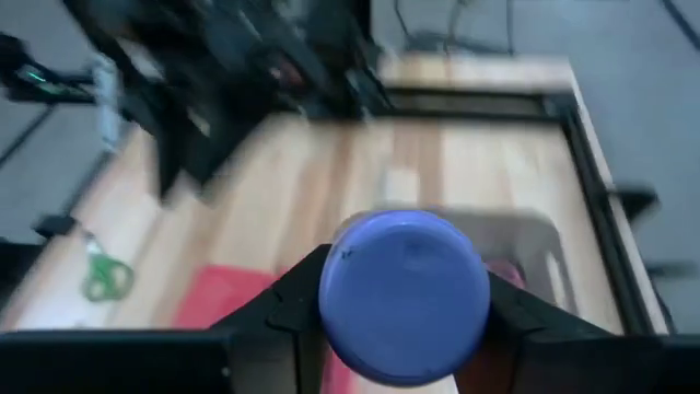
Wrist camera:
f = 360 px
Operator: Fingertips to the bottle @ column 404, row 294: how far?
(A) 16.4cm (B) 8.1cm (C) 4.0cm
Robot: (C) 4.0cm
